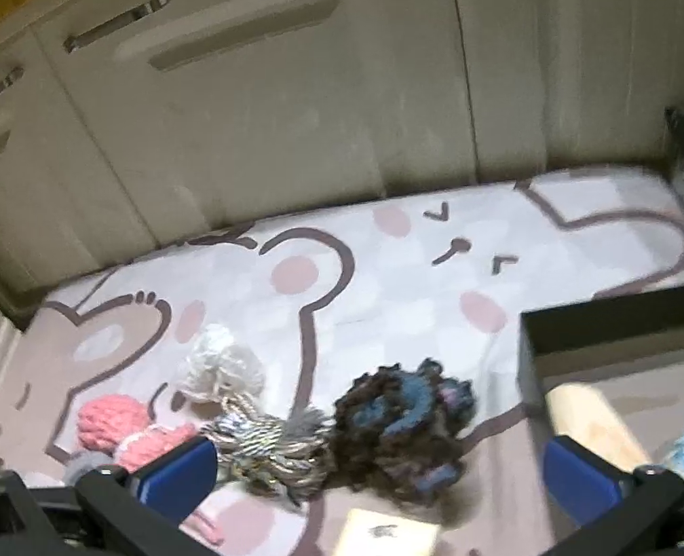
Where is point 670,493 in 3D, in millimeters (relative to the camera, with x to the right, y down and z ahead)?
(56, 36, 67)

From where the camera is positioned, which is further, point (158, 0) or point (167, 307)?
point (167, 307)

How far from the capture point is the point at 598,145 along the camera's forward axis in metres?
0.437

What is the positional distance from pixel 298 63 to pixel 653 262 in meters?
0.338

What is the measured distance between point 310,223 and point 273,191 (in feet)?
0.164

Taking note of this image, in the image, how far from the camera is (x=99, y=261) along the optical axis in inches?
21.90

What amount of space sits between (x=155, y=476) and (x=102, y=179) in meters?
0.458

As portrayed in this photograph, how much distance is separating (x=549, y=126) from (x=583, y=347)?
0.233 m

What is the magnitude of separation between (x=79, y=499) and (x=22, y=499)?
0.037 ft

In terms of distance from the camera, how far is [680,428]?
25.7 centimetres

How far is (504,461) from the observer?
0.280m

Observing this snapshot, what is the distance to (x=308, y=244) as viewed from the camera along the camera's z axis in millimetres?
474

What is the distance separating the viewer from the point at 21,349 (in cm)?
51.7

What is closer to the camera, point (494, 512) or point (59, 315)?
point (494, 512)

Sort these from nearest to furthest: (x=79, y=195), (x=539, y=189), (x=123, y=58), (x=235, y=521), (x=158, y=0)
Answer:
(x=235, y=521)
(x=158, y=0)
(x=123, y=58)
(x=539, y=189)
(x=79, y=195)

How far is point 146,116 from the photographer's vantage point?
42.6cm

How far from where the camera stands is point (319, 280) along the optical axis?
440mm

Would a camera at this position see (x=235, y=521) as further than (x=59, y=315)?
No

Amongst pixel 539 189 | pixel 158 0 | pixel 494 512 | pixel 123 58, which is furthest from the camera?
pixel 539 189

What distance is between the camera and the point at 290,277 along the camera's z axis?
0.454m

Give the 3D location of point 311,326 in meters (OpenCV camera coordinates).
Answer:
(-0.025, 0.039, 0.405)

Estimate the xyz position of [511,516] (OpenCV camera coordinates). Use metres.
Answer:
(0.096, 0.136, 0.253)

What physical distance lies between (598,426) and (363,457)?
0.458 ft
